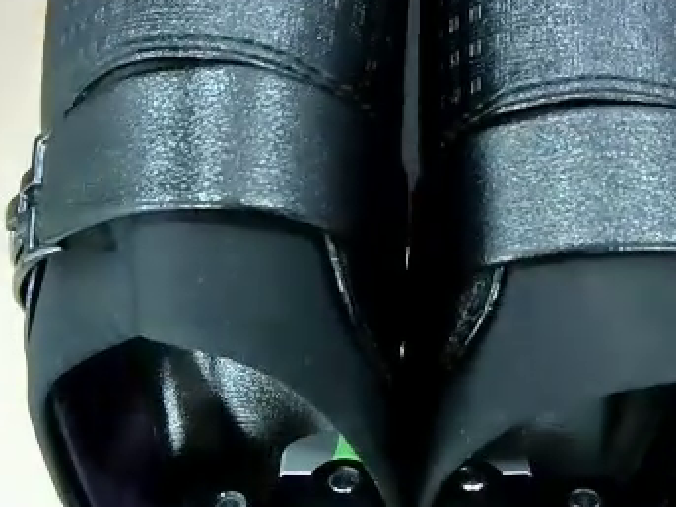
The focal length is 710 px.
In this image, the depth of pixel x=324, y=354 is roughly 104 millimetres.
The depth of pixel x=188, y=34 is 107 millimetres.
The camera sees pixel x=288, y=2 at a depth of 109 millimetres.
Pixel x=523, y=26 sits 106 millimetres from the camera.
